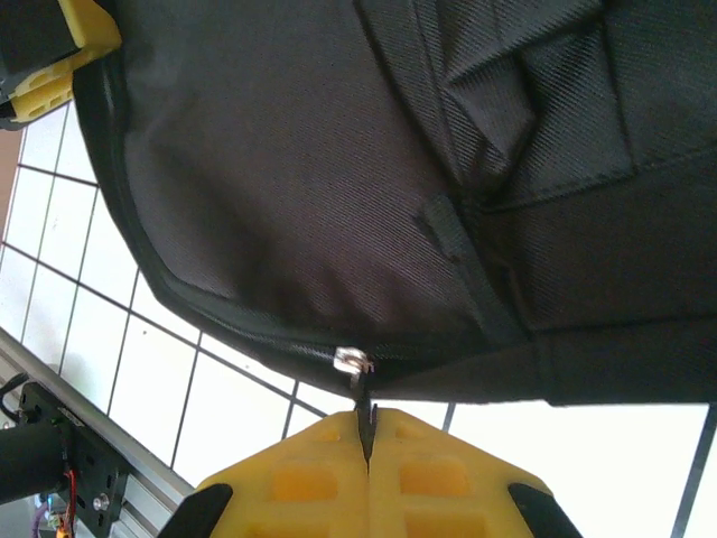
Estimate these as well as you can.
- Check whether the distance from the camera to the point at [118, 257] is below 20 centimeters. (Y/N)
- N.
- Need depth of the point at [343, 521] from the camera.
- 5.5 centimeters from the camera.
- The point at [54, 478] — depth?
- It's 39.0 centimeters away.
- Taking depth into account, what's the distance between the point at [129, 515] and the point at [210, 382]?
- About 15.3 centimeters apart.
- need distance the point at [54, 478] to the point at [689, 478]
- That's roughly 46.6 centimeters.
- Length of the straight line joining the point at [118, 257] and the point at [343, 521]?
- About 41.7 centimeters apart.
